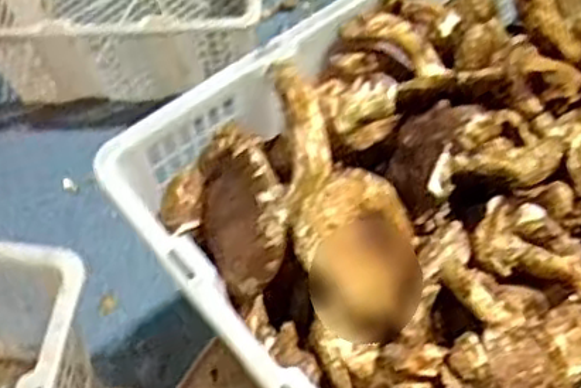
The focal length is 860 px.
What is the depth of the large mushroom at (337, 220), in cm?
59.5
